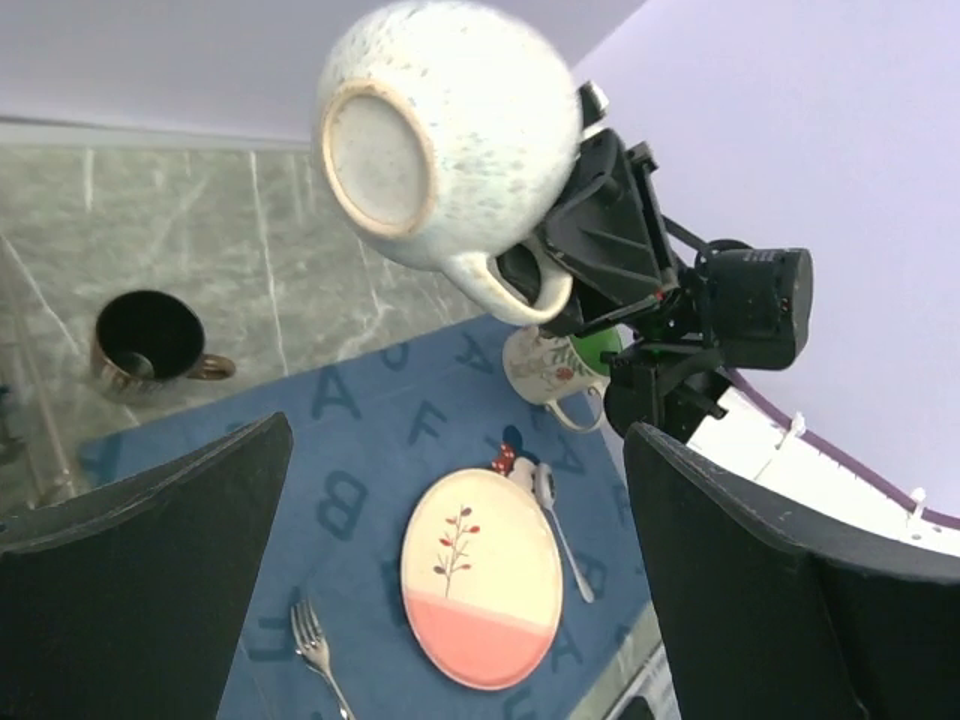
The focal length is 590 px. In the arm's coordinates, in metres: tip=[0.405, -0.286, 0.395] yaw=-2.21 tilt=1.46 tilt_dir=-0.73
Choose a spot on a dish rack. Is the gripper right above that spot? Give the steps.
Dish rack: at (41, 476)
Spot straight below the gripper: (117, 605)
Error right in the image ≈ -0.070 m
Error up in the image ≈ 0.074 m
Image right, in the arm's axes = (cos(yaw), sin(yaw)) = (cos(-2.21), sin(-2.21)) = (-0.597, -0.803)
Image up, in the arm's axes = (-sin(yaw), cos(yaw)) = (0.803, -0.597)
Move = error right · image right + error up · image up = -0.070 · (-0.597, -0.803) + 0.074 · (0.803, -0.597) = (0.101, 0.012) m
Target = tip + move = (0.405, -0.286) + (0.101, 0.012) = (0.506, -0.274) m
Length of the move = √(0.101² + 0.012²) = 0.102 m
Lined up (within 0.02 m)? 0.102 ≥ 0.02, so no
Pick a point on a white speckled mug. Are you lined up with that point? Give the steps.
White speckled mug: at (447, 134)
Spot straight below the gripper: (117, 605)
Error right in the image ≈ -0.014 m (as if seen from straight overhead; perspective puts the point's pixel right of the landing spot)
Error up in the image ≈ 0.097 m
Image right, in the arm's axes = (cos(yaw), sin(yaw)) = (cos(-2.21), sin(-2.21)) = (-0.597, -0.803)
Image up, in the arm's axes = (-sin(yaw), cos(yaw)) = (0.803, -0.597)
Move = error right · image right + error up · image up = -0.014 · (-0.597, -0.803) + 0.097 · (0.803, -0.597) = (0.086, -0.047) m
Target = tip + move = (0.405, -0.286) + (0.086, -0.047) = (0.491, -0.333) m
Length of the move = √(0.086² + (-0.047)²) = 0.098 m
Lined up (within 0.02 m)? 0.098 ≥ 0.02, so no
